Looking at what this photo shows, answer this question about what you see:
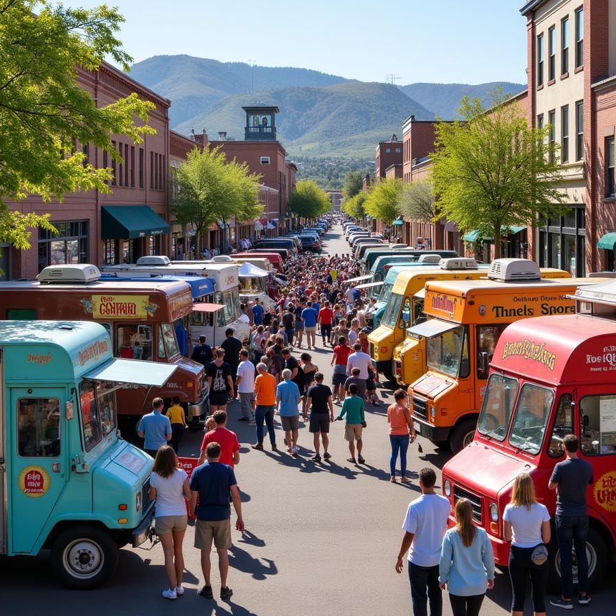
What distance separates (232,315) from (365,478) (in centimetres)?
1144

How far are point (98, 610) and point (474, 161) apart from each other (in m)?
26.1

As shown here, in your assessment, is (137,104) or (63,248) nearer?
(137,104)

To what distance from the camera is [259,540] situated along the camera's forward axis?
10963 mm

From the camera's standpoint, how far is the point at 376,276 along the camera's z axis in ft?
112

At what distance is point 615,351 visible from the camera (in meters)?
9.40

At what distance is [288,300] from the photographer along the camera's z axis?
106 ft

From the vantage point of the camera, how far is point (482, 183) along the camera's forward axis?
105 feet

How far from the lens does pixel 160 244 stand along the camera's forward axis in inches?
1813

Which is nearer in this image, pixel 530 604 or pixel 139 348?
pixel 530 604

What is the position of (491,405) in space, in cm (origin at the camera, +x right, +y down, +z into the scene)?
(233, 124, 1080)

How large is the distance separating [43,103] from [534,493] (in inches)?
408

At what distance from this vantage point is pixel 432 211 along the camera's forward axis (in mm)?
59180

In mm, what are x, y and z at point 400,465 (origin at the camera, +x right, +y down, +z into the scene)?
(1520, 2573, 13921)

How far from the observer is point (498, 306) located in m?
14.9

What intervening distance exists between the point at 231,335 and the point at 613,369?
1157 cm

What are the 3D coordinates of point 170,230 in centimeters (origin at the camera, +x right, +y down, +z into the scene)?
(-734, -413, 4513)

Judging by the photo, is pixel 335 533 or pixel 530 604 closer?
pixel 530 604

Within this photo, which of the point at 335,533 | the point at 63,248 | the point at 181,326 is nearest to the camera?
the point at 335,533

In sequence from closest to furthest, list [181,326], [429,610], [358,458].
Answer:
[429,610]
[358,458]
[181,326]

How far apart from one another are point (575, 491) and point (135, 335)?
10.3 m

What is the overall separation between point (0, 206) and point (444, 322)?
8.05 metres

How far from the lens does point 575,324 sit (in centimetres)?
1023
